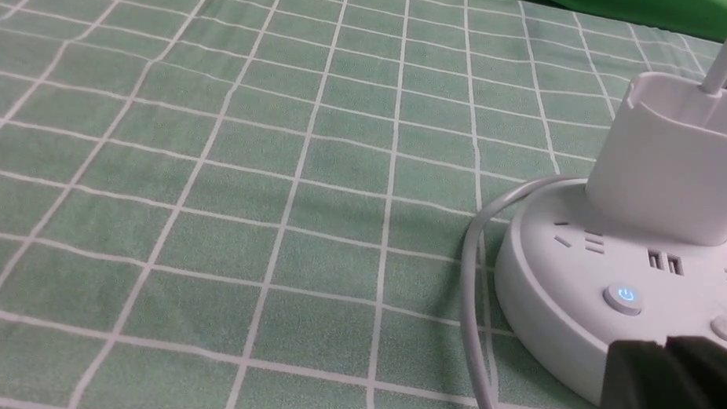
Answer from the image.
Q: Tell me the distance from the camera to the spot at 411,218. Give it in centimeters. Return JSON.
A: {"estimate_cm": 35.2}
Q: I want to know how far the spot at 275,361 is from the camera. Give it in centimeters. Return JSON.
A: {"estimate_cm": 27.0}
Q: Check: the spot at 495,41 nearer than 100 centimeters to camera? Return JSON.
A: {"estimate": true}
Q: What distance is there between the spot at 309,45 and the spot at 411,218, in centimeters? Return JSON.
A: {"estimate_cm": 18.5}
